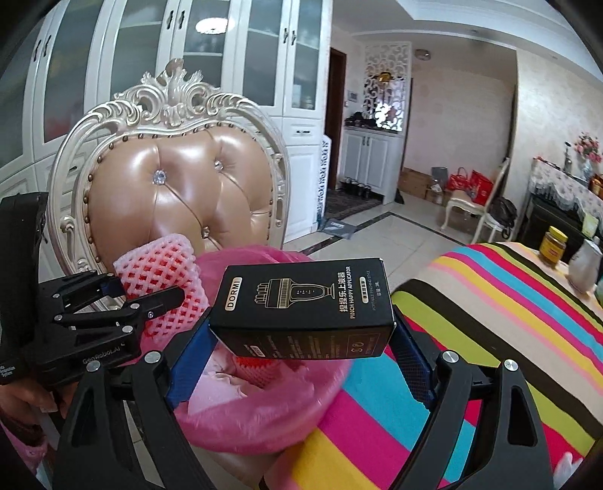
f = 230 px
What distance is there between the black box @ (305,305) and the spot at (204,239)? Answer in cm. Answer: Roughly 35.9 cm in a straight line.
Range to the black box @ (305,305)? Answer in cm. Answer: About 10.3 cm.
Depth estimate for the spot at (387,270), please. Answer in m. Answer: Maybe 1.706 m.
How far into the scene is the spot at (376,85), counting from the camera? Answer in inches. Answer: Depth: 105.2 in.
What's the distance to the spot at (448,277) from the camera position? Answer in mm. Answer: Estimated at 345 mm.
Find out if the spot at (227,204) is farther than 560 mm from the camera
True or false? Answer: false
